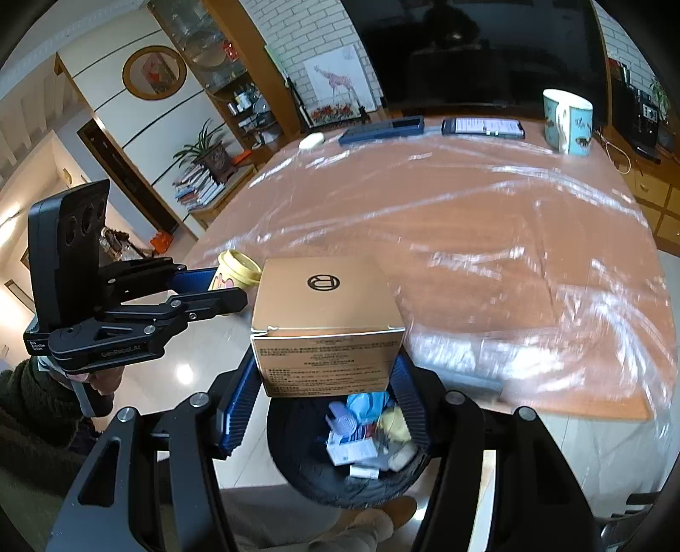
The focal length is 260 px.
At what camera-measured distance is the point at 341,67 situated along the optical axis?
1.277 m

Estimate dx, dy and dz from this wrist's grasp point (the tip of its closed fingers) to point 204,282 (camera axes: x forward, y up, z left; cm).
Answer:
(6.1, 3.9, 9.8)

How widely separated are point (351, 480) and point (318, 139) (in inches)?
25.49

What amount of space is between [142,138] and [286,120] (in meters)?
1.055

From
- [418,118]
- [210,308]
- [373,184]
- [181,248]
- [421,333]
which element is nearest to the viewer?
[210,308]

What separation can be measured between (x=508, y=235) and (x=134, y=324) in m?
0.299

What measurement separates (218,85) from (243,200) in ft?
6.156

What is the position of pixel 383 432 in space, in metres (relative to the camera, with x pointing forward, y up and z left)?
(0.385, -0.248, -0.095)

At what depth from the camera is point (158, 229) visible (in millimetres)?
2822

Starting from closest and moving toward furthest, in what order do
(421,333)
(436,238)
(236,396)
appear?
1. (236,396)
2. (421,333)
3. (436,238)

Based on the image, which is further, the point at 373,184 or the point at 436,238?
the point at 373,184

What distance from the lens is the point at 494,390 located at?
0.124m

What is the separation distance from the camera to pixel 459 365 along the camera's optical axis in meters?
0.160

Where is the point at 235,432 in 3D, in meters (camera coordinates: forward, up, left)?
(0.069, -0.046, 0.029)

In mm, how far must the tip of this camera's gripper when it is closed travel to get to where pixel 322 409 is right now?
347

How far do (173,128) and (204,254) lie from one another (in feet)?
5.665

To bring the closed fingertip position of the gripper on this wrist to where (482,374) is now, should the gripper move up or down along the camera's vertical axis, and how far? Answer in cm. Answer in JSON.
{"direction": "down", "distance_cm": 2.4}

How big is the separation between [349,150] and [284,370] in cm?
43.3

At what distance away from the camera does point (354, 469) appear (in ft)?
1.183

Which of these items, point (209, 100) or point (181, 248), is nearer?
point (209, 100)

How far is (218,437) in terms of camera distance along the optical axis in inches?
2.44

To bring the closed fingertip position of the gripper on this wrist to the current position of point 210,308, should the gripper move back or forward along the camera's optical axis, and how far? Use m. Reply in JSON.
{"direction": "forward", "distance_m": 0.022}

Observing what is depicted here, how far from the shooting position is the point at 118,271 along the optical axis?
163mm

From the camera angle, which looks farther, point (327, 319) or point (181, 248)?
point (181, 248)

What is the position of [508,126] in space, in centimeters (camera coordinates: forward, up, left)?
(28.8, 25.8, -29.3)

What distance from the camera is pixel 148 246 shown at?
111.90 inches

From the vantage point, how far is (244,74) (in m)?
1.379
